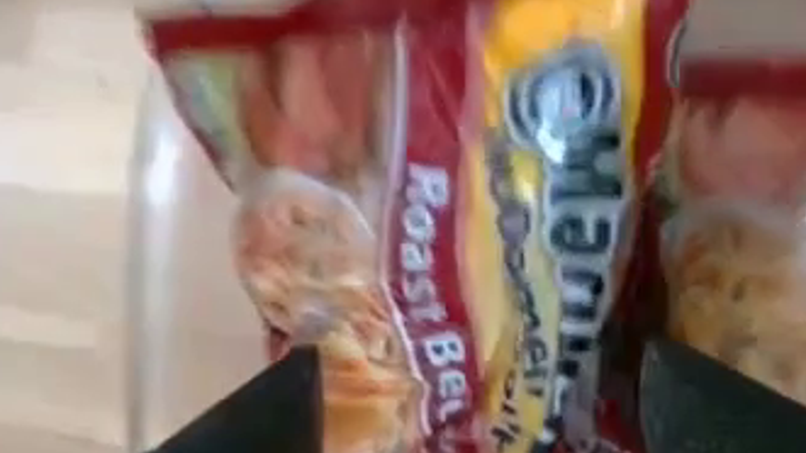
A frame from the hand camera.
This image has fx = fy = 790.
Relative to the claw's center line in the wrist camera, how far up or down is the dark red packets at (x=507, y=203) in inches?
0.5 inches up

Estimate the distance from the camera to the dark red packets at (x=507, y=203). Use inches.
Approx. 5.9 inches

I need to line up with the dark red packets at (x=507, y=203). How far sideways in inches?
0.3 inches to the right

